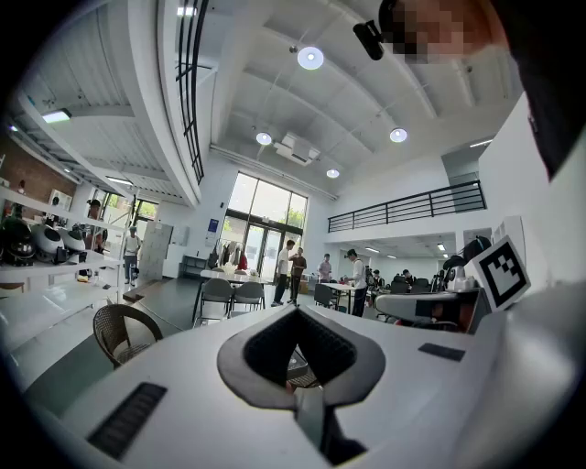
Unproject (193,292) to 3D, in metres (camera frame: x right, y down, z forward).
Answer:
(-2.463, 1.377, 2.793)

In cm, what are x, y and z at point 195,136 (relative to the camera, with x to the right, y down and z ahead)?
(-246.1, -247.9, 254.2)

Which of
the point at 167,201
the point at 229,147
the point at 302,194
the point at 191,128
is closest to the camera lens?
the point at 191,128

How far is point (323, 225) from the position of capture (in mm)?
6412

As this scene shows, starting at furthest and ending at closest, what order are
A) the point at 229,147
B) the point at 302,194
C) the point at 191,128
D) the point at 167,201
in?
the point at 302,194 > the point at 229,147 > the point at 167,201 > the point at 191,128

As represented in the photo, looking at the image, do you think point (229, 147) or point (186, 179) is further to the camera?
point (229, 147)

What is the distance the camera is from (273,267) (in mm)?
5438

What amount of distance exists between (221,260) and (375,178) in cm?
642.1

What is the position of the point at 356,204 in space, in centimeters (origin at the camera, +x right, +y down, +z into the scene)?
(252.5, -129.1, 534.8)

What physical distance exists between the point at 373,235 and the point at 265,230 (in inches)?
157.73

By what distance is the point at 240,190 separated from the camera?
17.010 feet

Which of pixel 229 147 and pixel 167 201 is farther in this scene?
pixel 229 147

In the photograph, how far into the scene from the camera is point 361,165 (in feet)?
17.731

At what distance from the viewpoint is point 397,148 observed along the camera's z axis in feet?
12.917

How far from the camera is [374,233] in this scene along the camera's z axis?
172.23 inches

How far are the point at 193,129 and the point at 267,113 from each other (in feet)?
8.402

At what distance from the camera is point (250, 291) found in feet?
6.484

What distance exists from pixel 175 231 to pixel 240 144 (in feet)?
13.627

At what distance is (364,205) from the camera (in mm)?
4989

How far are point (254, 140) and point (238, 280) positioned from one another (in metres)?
5.469

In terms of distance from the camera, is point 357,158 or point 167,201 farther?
point 357,158

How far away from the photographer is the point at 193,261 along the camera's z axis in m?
3.921

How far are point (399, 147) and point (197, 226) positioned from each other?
7800mm
